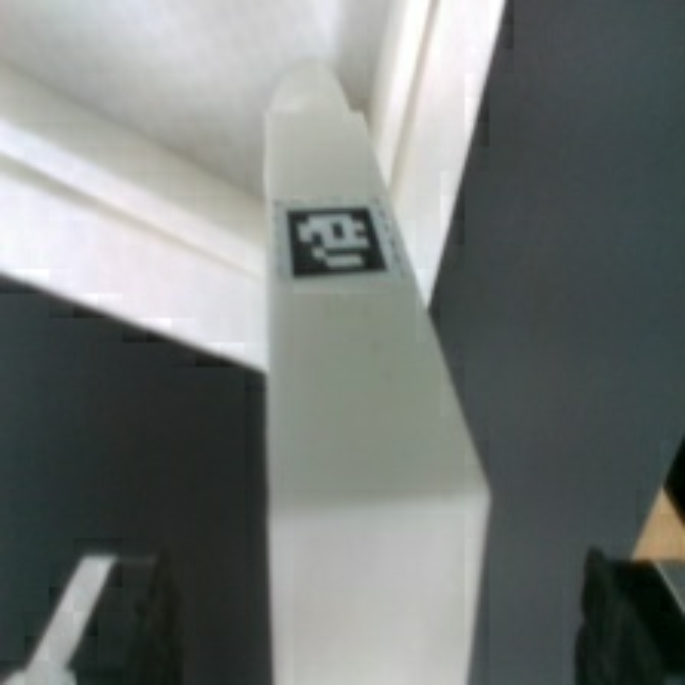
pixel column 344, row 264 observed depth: 0.098 metres
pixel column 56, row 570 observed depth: 0.234 metres
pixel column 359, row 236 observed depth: 0.104 metres
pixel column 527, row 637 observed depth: 0.290 metres
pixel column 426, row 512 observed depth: 0.066 metres
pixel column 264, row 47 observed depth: 0.176 metres
